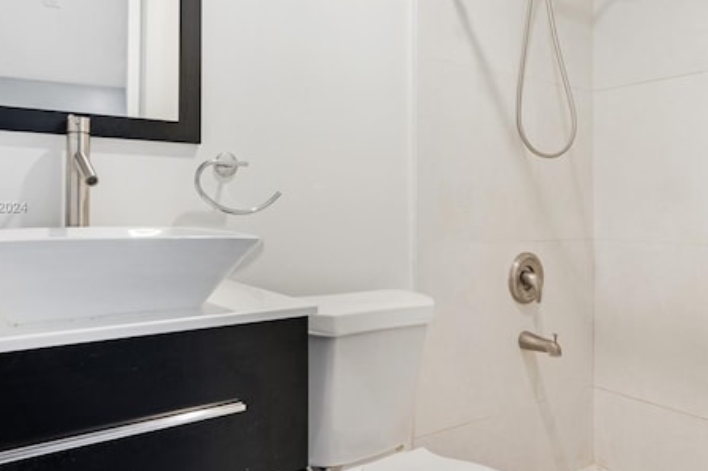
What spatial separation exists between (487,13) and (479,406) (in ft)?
4.12

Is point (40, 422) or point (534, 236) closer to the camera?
point (40, 422)

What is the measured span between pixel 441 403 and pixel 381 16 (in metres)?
1.15

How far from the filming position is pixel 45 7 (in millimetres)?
1109

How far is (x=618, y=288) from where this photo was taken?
2123mm

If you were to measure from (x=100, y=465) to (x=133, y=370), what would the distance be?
0.13 meters

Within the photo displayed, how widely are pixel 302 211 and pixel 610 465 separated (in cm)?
157

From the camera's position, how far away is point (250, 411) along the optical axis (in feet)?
3.03

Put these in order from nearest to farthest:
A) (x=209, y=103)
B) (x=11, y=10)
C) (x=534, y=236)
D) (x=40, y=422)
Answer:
(x=40, y=422) < (x=11, y=10) < (x=209, y=103) < (x=534, y=236)

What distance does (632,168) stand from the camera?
6.77 feet

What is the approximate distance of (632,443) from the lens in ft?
6.86

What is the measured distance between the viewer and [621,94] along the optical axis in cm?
209

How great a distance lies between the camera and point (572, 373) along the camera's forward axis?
6.96 feet

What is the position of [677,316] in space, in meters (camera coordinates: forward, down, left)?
(1.97, 0.27, -1.08)

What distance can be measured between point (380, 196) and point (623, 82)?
1.11 metres

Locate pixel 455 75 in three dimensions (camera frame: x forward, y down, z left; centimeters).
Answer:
(174, -49, -31)

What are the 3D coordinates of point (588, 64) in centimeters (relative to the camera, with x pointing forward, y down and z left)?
(216, -65, -89)

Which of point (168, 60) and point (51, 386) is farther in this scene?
point (168, 60)

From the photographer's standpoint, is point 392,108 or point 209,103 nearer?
point 209,103

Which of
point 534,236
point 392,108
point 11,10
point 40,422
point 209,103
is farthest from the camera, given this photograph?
point 534,236

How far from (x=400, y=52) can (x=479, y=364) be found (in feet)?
3.25

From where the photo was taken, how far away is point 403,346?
133 centimetres

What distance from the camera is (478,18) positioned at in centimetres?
179
